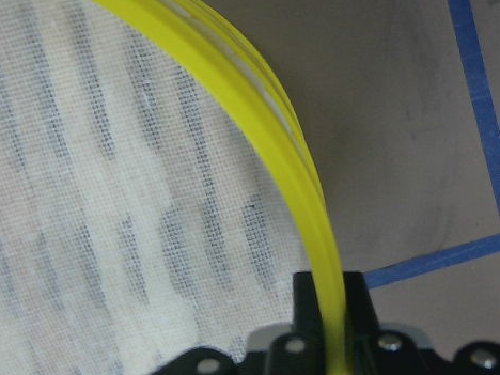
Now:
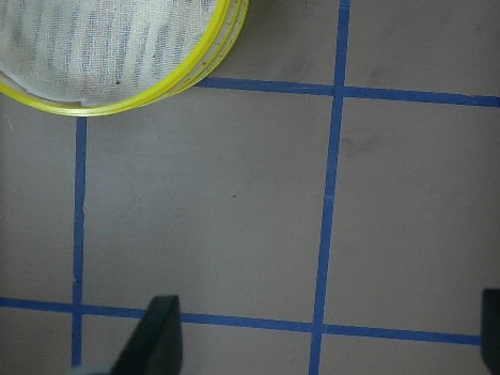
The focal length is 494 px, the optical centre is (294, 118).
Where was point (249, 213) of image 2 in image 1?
out of view
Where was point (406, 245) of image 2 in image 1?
out of view
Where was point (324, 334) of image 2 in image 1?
out of view
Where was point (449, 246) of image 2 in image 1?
out of view
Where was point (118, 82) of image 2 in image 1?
out of view
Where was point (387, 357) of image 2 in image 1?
out of view
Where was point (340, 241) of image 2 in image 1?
out of view
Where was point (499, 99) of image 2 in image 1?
out of view
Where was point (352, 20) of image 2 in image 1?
out of view
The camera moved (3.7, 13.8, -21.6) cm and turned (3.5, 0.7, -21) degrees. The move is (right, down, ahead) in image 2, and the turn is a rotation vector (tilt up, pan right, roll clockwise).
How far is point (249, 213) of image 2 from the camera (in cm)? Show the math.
Same point in image 1: out of view, so can't triangulate
Depth by eye ≈ 48.3 cm
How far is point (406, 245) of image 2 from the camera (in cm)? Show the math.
Same point in image 1: out of view, so can't triangulate
Depth by eye ≈ 48.3 cm
